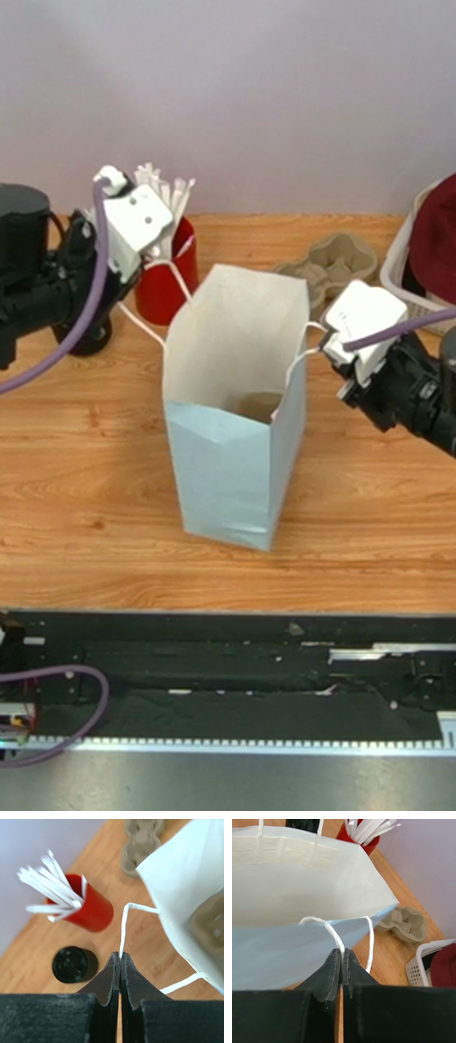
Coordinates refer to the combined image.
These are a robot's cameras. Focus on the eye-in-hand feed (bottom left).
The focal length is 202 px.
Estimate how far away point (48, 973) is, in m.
0.596
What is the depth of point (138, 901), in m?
0.548
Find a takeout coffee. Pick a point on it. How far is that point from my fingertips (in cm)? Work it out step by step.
Where the fingertips would meet: at (120, 957), depth ≈ 14.9 cm
Takeout coffee: at (74, 965), depth ≈ 48.4 cm
Forward = object depth − fingertip depth = 48.4 − 14.9 = 33.5 cm
Right of the fingertips ≈ -11.3 cm
Down from the fingertips ≈ 5.9 cm
Straight-line distance = √(forward² + right² + down²) = √(33.5² + (-11.3)² + 5.9²) = 35.8 cm
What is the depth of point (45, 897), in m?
0.661
